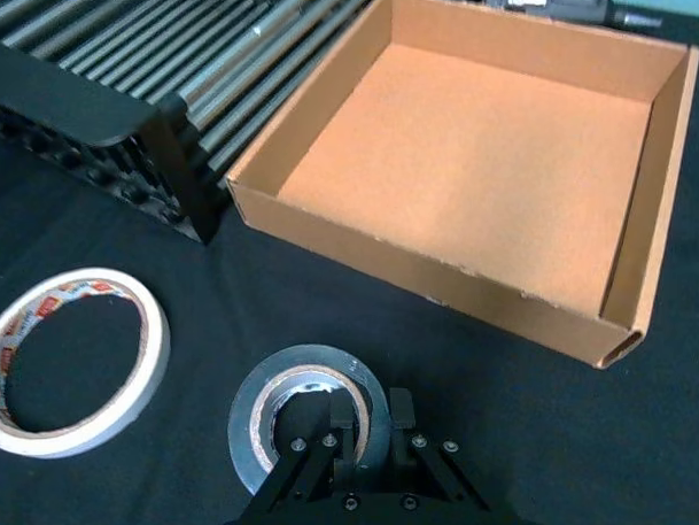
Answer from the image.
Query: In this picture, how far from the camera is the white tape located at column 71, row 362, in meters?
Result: 0.225 m, roughly.
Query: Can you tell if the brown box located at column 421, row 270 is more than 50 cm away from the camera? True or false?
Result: False.
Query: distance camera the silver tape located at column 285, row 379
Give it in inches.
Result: 7.3 in from the camera.
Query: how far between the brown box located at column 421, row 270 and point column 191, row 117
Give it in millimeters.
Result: Approximately 132 mm.
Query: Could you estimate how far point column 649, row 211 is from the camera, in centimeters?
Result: Its depth is about 21.6 cm.
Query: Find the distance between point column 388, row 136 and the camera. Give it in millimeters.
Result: Around 294 mm.
